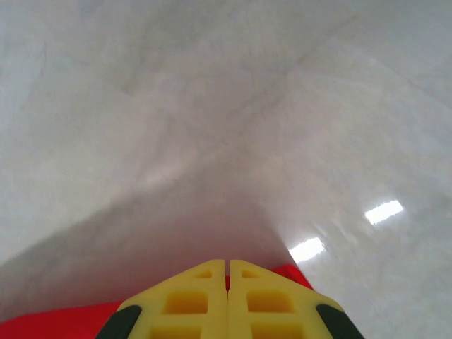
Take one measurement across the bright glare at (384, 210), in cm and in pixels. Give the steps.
True size ≈ 1.5 cm
Edges: (368, 219), (399, 203)
Apparent size = √((399 − 368)² + (219 − 203)²) = 35 px
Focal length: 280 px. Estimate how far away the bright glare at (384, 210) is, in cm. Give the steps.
Depth = focal length × true size / apparent size = 280 × 1.5 / 35 = 12.0 cm
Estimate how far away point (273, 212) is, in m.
0.13
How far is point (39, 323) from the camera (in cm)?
15.0
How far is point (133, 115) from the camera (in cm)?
12.1
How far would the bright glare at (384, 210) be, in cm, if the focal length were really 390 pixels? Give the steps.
Depth = focal length × true size / apparent size = 390 × 1.5 / 35 = 16.7 cm
